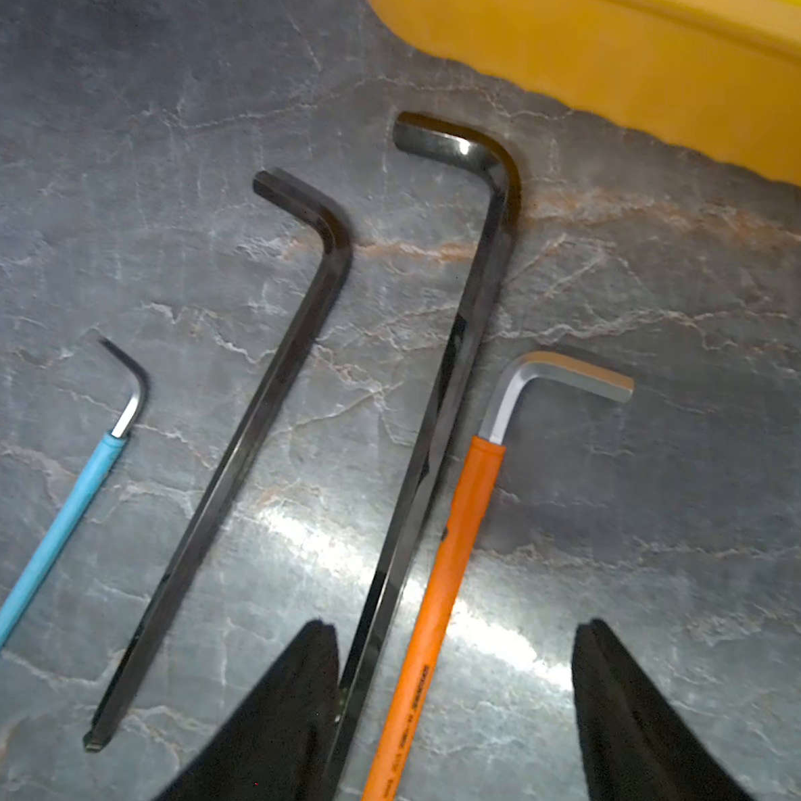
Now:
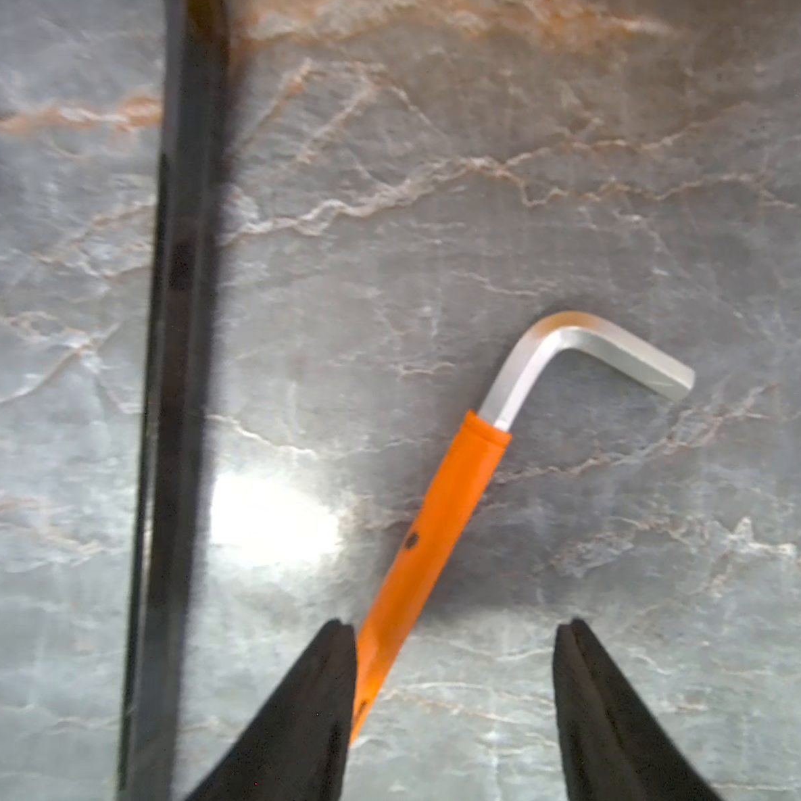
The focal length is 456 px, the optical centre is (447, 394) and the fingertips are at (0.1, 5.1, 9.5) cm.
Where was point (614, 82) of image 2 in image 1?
[783, 274]
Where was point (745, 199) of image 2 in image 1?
out of view
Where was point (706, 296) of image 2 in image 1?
out of view
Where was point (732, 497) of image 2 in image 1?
out of view
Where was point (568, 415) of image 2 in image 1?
[717, 509]
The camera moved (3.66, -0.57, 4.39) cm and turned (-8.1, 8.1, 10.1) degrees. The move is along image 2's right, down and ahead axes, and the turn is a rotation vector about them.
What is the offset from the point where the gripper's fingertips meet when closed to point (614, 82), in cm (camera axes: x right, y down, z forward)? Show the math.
In image 1: (783, 274)
Lens distortion: small, but non-square pixels can throw off triangulation
Depth ≈ 10.1 cm
Right of the camera ≈ 3.7 cm
Down from the camera ≈ -6.4 cm
Offset = (right, down, depth) - fingertips = (3.7, -6.4, 10.1) - (0.1, 5.1, 9.5) = (3.6, -11.5, 0.6) cm
Between the fingers? no
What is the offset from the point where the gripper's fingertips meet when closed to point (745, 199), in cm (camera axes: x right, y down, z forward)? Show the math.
In image 1: out of view, so can't triangulate
Depth ≈ 10.6 cm
Right of the camera ≈ 6.9 cm
Down from the camera ≈ -4.2 cm
Offset = (right, down, depth) - fingertips = (6.9, -4.2, 10.6) - (0.1, 5.1, 9.5) = (6.8, -9.3, 1.1) cm
Between the fingers? no
